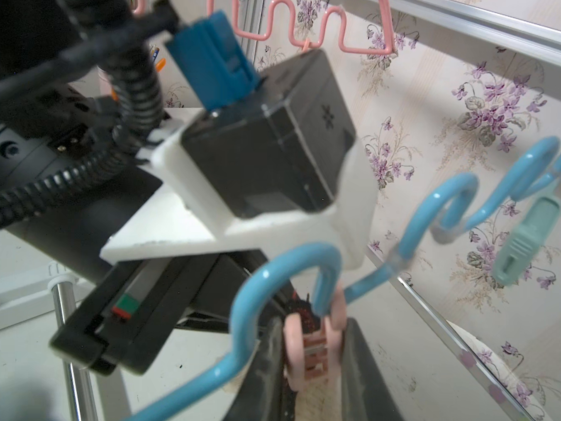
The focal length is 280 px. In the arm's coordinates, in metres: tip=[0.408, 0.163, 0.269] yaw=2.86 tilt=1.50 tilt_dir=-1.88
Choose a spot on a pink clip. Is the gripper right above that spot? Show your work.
Pink clip: pixel (312, 344)
Going straight down, the gripper lands at: (311, 333)
Offset right in the picture ≈ -0.004 m
Offset up in the picture ≈ -0.009 m
Picture right, in the arm's axes = (cos(yaw), sin(yaw)) = (cos(2.86), sin(2.86)) = (-0.961, 0.278)
Picture up, in the arm's axes = (-sin(yaw), cos(yaw)) = (-0.278, -0.961)
Move = offset right × picture right + offset up × picture up = -0.004 × (-0.961, 0.278) + (-0.009) × (-0.278, -0.961) = (0.006, 0.008) m
Goal = tip + move = (0.408, 0.163) + (0.006, 0.008) = (0.414, 0.171) m
Distance to move = √(0.006² + 0.008²) = 0.010 m
Lined up (within 0.02 m)? 0.010 < 0.02, so yes
